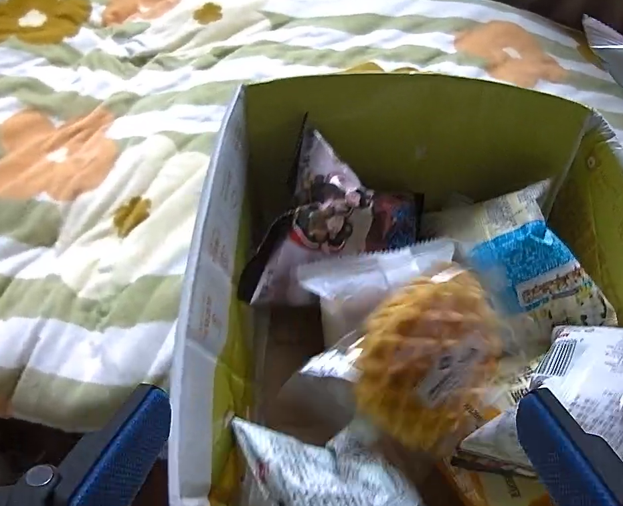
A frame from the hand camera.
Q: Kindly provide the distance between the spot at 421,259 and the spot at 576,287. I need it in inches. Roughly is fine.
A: Best guess: 4 inches.
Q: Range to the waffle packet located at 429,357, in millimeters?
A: The camera is 171 millimeters from the waffle packet located at 429,357.
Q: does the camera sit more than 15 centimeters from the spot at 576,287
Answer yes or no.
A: yes
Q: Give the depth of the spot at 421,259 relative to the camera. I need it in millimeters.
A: Approximately 214 millimeters.
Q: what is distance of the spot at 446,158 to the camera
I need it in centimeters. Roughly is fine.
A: I'd estimate 28 centimeters.
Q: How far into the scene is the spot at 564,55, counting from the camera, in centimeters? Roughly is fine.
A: Around 84 centimeters.
